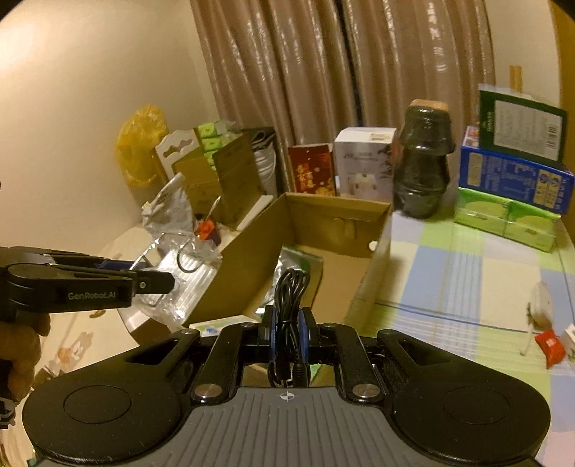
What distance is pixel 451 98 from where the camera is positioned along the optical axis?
3.447 feet

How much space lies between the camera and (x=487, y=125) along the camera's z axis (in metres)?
0.374

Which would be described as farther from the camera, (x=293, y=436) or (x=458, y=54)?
(x=458, y=54)

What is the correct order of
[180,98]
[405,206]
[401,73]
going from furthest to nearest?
[180,98] > [401,73] > [405,206]

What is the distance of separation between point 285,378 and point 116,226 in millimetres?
1725

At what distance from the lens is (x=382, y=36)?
1.056m

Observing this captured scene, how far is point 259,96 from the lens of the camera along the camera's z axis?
1.602 meters

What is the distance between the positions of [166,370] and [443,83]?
61.79 inches

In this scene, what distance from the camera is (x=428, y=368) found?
0.061 m

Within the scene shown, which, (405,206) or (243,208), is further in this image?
(243,208)

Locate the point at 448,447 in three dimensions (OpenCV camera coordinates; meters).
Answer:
(0.031, 0.038, 0.034)

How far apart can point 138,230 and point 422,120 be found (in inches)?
61.80

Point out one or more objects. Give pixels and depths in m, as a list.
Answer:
- walls [83,90]: 0.979 m

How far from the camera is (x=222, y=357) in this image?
7.3 centimetres

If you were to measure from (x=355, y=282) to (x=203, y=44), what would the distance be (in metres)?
1.962

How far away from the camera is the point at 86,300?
12.0cm

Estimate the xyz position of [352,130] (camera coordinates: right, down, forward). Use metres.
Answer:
(0.162, -0.294, 0.609)

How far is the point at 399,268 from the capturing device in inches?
18.84
